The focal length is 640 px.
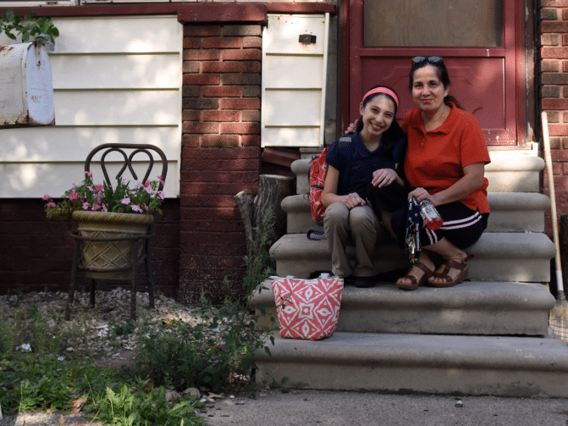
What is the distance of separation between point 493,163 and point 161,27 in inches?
99.2

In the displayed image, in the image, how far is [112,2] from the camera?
472 cm

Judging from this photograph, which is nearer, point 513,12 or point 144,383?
point 144,383

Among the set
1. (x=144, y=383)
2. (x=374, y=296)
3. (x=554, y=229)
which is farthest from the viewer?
(x=554, y=229)

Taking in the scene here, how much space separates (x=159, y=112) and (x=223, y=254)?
1141mm

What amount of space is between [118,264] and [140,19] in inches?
72.6

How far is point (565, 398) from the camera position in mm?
2961

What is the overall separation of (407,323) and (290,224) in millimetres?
1121

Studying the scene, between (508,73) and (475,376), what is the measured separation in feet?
8.49

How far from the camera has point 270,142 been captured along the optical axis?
465 cm

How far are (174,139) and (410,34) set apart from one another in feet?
6.29

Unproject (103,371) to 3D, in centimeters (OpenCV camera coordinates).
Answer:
(-81, 71, 288)

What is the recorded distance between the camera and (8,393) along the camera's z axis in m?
2.60

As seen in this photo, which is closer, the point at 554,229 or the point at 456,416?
the point at 456,416

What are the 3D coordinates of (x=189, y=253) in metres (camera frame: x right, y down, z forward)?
(-0.69, 0.29, 4.63)

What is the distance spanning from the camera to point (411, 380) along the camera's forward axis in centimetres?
302

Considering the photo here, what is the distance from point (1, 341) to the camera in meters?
3.41

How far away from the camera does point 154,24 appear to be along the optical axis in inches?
184

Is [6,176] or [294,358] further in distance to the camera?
[6,176]

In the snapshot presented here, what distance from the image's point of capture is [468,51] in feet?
15.6

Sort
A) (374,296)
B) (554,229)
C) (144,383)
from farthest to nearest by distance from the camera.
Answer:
1. (554,229)
2. (374,296)
3. (144,383)

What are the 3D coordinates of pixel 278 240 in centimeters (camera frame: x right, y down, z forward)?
(-4, 18, 418)

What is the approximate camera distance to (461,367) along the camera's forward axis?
2973mm
